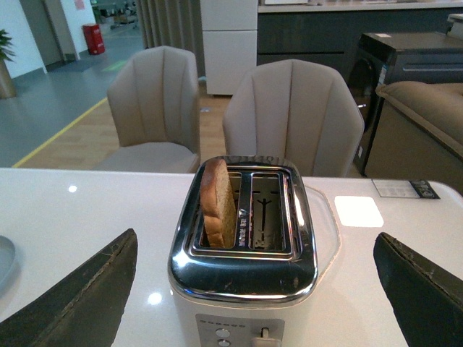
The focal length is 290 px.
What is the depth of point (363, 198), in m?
0.671
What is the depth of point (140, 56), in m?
1.368
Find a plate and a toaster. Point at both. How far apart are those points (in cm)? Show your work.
Plate: at (7, 247), depth: about 55.6 cm
Toaster: at (241, 294), depth: about 25.9 cm
Difference across the image: about 44.7 cm
Depth difference = 55.6 - 25.9 = 29.7 cm
Distance = sqrt(difference across the image^2 + depth difference^2) = sqrt(44.7^2 + 29.7^2) = 53.7 cm
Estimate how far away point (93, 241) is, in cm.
57.5
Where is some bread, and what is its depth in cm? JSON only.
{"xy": [215, 193], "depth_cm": 33.1}
